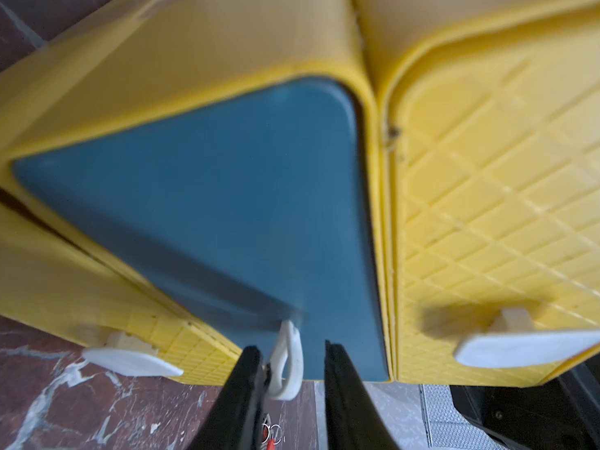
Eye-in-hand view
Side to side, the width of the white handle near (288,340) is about 11 mm.
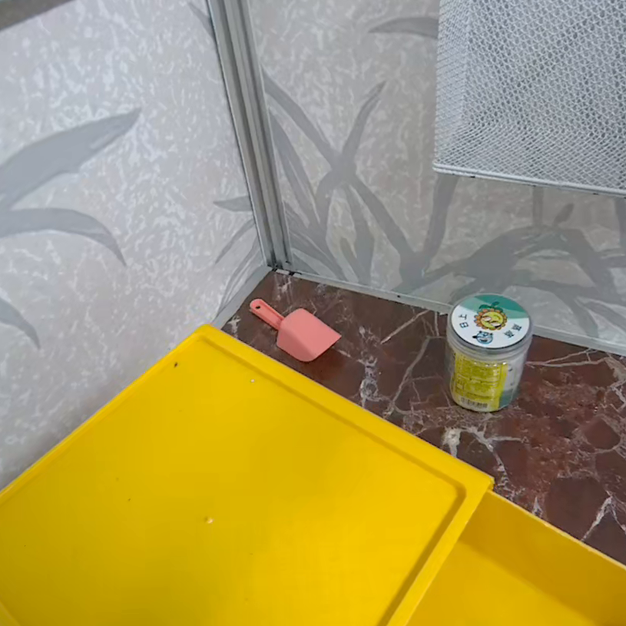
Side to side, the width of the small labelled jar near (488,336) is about 77 mm.
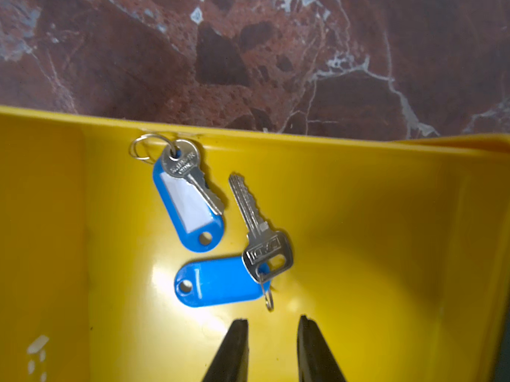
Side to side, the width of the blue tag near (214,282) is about 22 mm.
